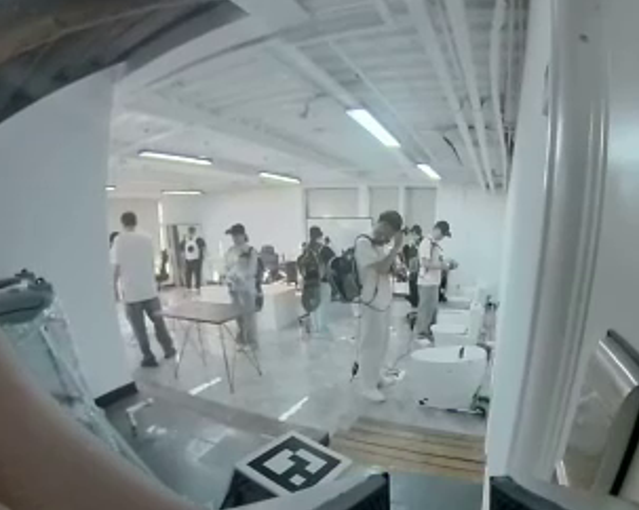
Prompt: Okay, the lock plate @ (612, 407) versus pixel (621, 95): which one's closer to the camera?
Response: lock plate @ (612, 407)

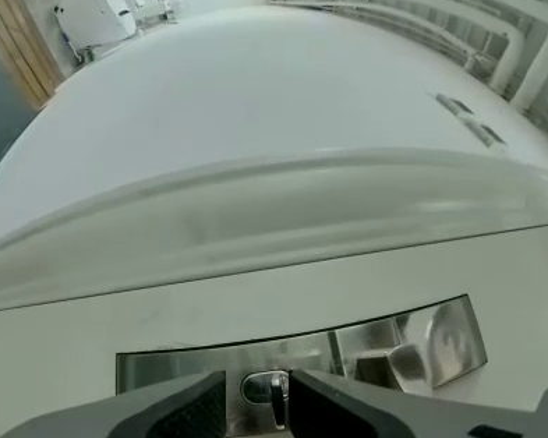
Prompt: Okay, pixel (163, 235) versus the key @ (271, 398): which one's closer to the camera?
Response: key @ (271, 398)

